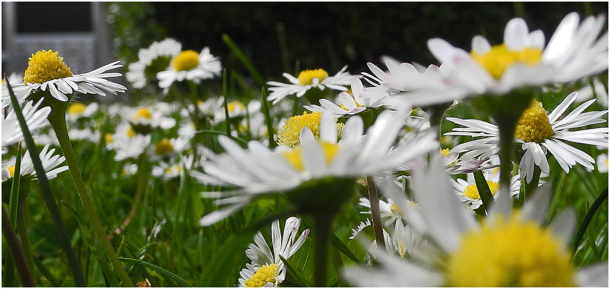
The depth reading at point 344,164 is 6.3 cm.
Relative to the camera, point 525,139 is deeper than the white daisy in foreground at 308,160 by 4.6 cm.
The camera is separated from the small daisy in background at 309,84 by 15.4 cm.
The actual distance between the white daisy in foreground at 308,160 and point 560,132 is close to 6.3 cm.
